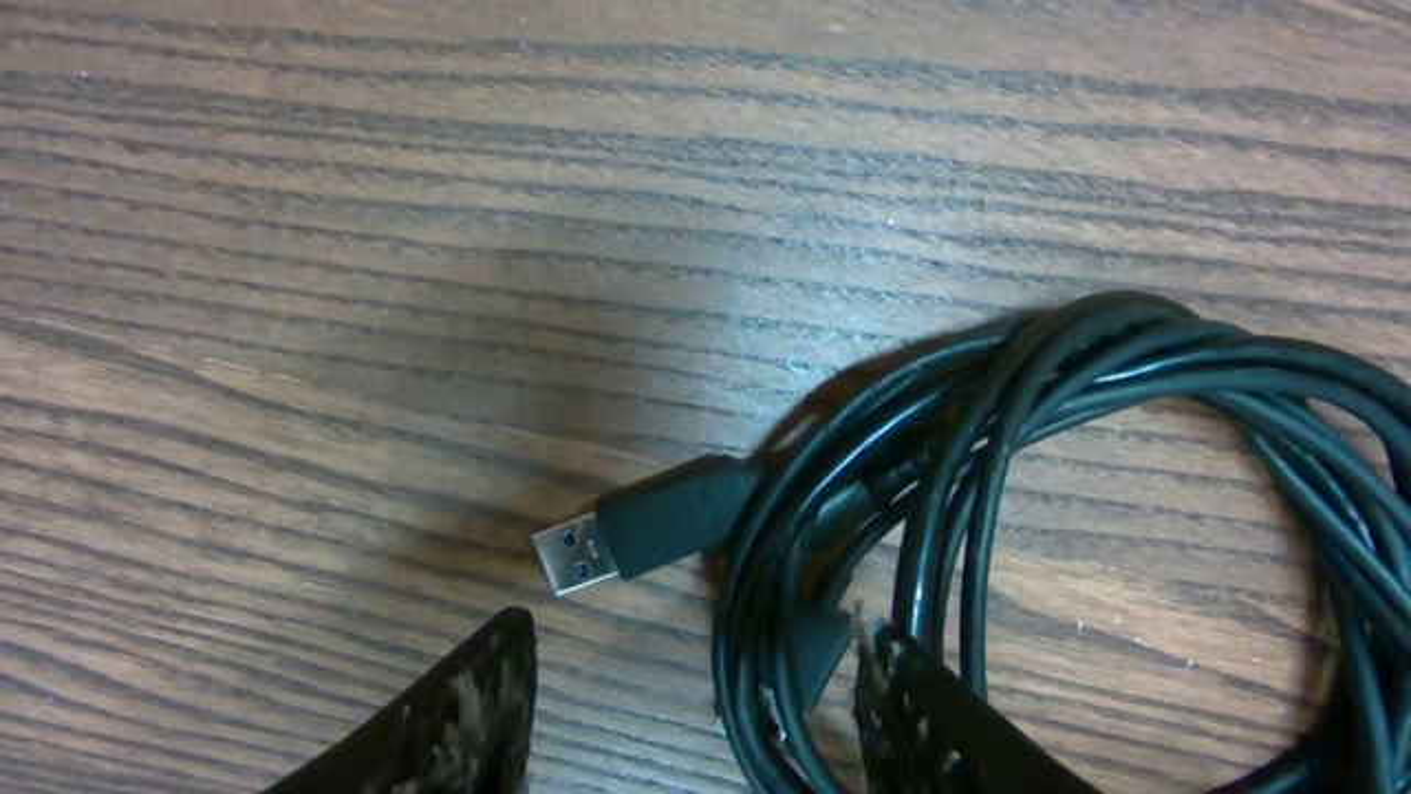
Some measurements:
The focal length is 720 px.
Choose true or false: the coil is to the left of the silver USB plug.
A: false B: true
A: false
If the picture were flipped upside down, would the coil be below the silver USB plug?
A: no B: yes
B: yes
For the coil to come early in a sideways sweep across the picture, which side should the sweep start on, left or right?
A: right B: left
A: right
